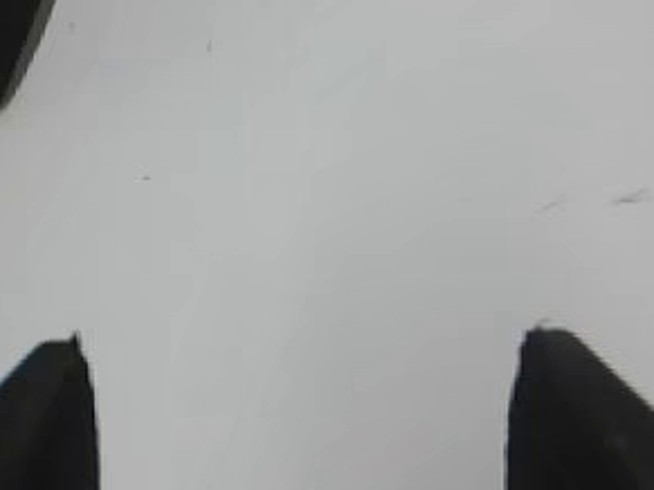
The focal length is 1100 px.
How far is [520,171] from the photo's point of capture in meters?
0.403

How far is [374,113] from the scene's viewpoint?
0.419m

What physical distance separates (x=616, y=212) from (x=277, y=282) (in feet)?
0.405

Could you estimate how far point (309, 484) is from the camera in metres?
0.348

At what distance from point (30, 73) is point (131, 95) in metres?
0.043

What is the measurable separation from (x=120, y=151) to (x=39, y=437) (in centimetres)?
32.6

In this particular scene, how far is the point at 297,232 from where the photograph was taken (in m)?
0.394

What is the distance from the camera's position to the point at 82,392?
111 millimetres

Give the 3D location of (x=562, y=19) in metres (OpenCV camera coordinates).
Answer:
(0.094, -0.090, 0.439)

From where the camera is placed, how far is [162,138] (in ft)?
1.365

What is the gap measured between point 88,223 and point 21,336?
48 mm

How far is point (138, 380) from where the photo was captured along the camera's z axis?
0.367 meters

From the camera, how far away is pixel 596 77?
0.424 meters

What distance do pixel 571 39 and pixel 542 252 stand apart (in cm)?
9.8

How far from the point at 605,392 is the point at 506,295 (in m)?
0.277

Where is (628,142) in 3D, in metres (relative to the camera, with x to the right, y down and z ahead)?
(0.112, -0.038, 0.409)

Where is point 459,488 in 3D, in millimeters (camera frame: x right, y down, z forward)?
(41, 76, 347)

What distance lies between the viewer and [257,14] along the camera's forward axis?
0.445m
